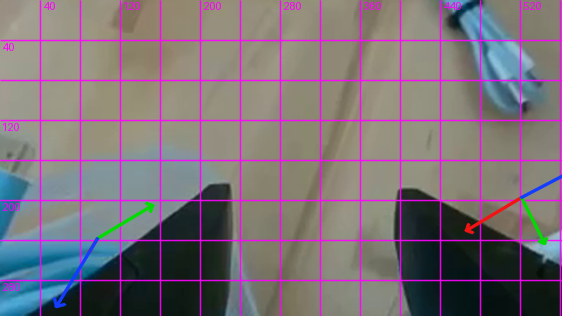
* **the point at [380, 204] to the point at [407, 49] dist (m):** 0.076
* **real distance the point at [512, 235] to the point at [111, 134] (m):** 0.178
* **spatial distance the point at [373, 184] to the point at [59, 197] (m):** 0.136
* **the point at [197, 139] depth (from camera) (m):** 0.250
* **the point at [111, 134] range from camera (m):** 0.250
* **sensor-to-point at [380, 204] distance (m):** 0.243
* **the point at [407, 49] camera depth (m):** 0.265
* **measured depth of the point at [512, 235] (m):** 0.241
